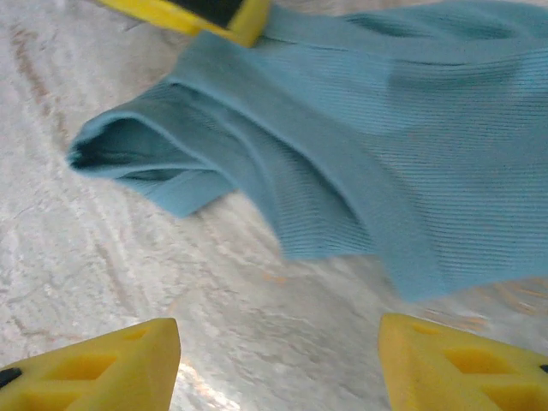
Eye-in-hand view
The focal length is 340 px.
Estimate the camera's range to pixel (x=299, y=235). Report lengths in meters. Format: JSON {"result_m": 0.145}
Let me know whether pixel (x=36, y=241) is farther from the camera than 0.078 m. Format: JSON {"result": true}
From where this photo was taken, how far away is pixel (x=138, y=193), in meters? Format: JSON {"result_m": 0.185}
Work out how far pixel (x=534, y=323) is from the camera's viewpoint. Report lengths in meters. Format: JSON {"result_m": 0.134}
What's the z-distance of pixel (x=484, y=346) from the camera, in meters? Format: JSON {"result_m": 0.070}
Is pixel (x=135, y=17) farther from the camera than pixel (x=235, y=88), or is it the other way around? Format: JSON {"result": "pixel (x=135, y=17)"}
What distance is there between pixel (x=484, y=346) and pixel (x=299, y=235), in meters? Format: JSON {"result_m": 0.084}
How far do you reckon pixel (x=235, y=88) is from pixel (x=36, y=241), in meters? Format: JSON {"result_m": 0.145}
